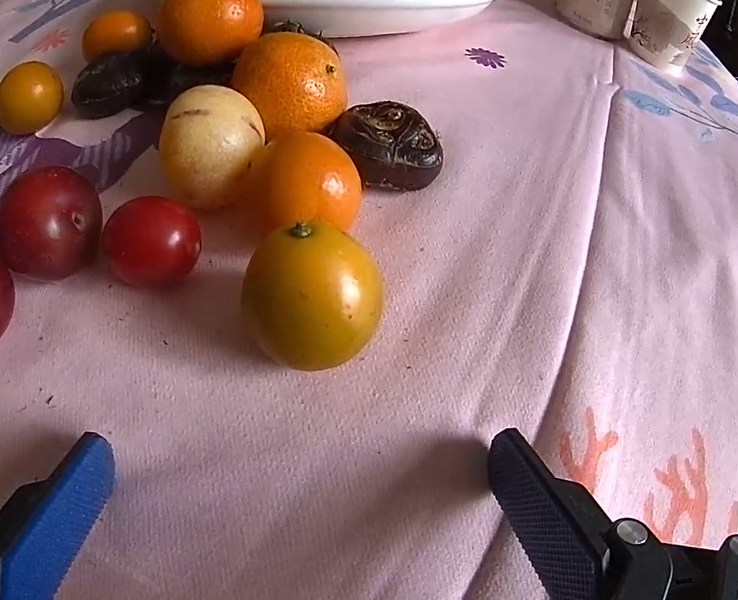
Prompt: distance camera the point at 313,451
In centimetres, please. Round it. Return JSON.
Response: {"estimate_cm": 11}

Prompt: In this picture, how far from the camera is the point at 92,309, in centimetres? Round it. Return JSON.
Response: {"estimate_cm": 13}

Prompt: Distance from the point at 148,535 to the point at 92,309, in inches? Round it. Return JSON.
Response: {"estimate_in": 3}

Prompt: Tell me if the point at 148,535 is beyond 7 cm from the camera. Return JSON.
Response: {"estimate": true}

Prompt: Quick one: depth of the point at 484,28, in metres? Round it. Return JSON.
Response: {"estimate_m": 0.27}

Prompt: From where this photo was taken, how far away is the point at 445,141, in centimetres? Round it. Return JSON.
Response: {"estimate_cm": 19}

